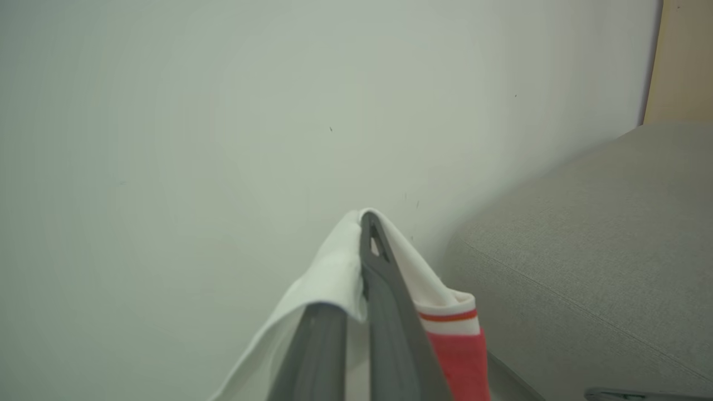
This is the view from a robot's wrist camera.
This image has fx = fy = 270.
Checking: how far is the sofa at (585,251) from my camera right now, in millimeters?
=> Roughly 445 millimeters.
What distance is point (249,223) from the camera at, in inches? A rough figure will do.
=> Roughly 21 inches.
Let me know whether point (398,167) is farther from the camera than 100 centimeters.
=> No.
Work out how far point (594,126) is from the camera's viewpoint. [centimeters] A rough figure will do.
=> Roughly 99 centimeters.
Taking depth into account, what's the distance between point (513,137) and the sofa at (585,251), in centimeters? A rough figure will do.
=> Roughly 46 centimeters.
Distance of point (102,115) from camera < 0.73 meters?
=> Yes.
